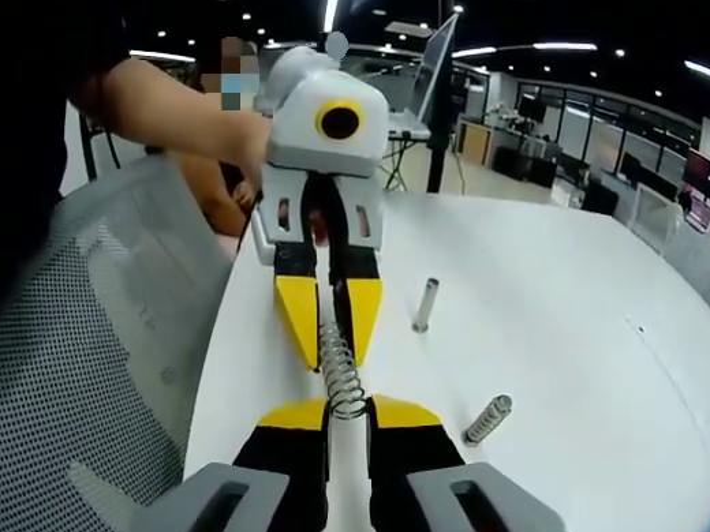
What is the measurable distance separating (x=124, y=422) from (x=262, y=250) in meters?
0.167

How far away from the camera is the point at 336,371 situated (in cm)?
13.1

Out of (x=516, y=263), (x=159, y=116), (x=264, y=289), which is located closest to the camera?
(x=159, y=116)

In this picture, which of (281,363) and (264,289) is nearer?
(281,363)

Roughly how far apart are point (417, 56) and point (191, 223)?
243.81 inches

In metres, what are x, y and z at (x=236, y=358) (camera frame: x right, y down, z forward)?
(-0.106, 0.083, 0.236)

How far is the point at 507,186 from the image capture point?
12.731 feet

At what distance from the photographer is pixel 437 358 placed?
0.254 m

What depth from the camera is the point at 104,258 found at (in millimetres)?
172

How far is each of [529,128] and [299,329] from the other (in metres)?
5.762

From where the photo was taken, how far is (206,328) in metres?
0.275

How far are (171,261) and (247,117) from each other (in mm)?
162

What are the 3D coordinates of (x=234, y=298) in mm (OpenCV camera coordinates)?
(-136, 36, 304)

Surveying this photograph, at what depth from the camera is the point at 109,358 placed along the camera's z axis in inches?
5.91

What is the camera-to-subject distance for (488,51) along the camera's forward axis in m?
4.285

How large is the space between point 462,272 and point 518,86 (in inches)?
266.44

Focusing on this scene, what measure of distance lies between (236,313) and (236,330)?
0.086 feet

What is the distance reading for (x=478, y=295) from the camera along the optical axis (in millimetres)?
341

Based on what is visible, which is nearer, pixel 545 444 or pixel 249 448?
pixel 249 448

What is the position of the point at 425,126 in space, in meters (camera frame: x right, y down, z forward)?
(0.140, -0.273, 0.507)

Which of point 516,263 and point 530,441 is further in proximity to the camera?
point 516,263

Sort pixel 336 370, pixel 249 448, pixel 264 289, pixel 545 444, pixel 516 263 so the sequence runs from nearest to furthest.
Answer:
1. pixel 249 448
2. pixel 336 370
3. pixel 545 444
4. pixel 264 289
5. pixel 516 263

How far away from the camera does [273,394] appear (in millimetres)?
209
